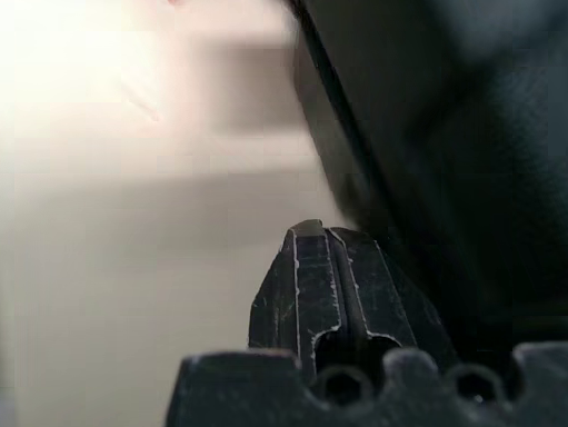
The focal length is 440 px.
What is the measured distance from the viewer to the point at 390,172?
0.236 ft

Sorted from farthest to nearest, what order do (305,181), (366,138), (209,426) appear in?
(305,181), (366,138), (209,426)

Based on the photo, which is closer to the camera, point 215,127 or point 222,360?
point 222,360

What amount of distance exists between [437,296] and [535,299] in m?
0.013

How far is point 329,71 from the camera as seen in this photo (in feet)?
0.309

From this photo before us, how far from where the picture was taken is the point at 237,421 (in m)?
0.050

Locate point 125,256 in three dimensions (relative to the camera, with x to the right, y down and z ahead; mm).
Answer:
(-36, 10, 102)

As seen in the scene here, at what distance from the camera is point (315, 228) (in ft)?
0.320

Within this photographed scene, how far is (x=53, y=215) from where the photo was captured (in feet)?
0.337

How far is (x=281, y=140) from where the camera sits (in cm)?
11.1

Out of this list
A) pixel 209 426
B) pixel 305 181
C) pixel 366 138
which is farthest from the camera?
pixel 305 181

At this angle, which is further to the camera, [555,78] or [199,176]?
[199,176]

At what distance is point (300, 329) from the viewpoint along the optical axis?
6.2 cm

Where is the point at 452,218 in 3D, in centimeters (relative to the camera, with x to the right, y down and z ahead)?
(2.5, 0.1, 6.5)

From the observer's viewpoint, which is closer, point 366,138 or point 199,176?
point 366,138

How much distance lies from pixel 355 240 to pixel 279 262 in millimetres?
16

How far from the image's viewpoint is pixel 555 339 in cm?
6.0

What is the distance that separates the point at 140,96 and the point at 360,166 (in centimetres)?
6.2

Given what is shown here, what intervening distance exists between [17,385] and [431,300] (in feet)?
0.272

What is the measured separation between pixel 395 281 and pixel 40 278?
7.6 cm

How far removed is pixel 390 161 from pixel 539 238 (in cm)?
2.5

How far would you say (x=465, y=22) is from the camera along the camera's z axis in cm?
5.8

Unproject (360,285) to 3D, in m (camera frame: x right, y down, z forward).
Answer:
(0.012, 0.011, 0.070)
